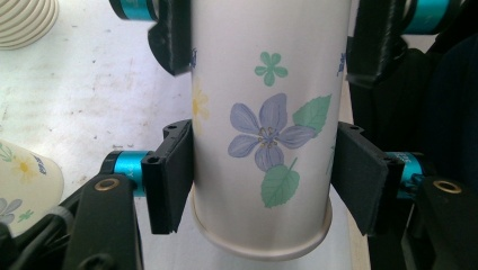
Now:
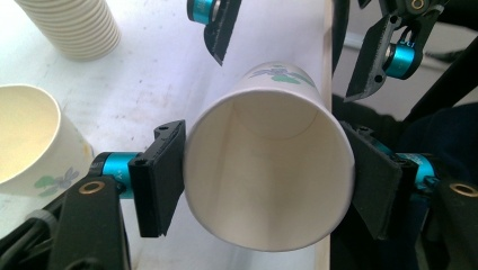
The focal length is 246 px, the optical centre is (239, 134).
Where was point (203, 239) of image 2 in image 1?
[204, 251]
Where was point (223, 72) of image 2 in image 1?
hidden
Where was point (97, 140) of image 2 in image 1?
[52, 146]
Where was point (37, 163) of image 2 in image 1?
out of view
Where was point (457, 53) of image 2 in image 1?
out of view
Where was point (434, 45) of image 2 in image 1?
out of view
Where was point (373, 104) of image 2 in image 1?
hidden
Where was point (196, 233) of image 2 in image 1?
[194, 245]
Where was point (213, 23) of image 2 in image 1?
moved
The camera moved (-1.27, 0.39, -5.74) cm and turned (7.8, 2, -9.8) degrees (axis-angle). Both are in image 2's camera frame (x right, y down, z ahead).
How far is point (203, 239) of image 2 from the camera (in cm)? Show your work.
In image 1: (204, 251)
Lens distortion: small
Without the rotation = (204, 251) rotated by (-7.8, -2, 9.8) degrees = (168, 287)
Disparity in y = 287 − 239 = 48 px
Pixels from centre = 287 − 134 = 153 px
Depth = (focal length × move down − pixels from centre × move ahead) / disparity = (246 × 0.39 − 153 × (-5.74)) / 48 = (95.94 − (-878.22)) / 48 = 974.16 / 48 = 20.3 cm
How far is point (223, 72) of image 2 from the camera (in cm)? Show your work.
In image 1: hidden, so can't triangulate
Depth ≈ 27.8 cm
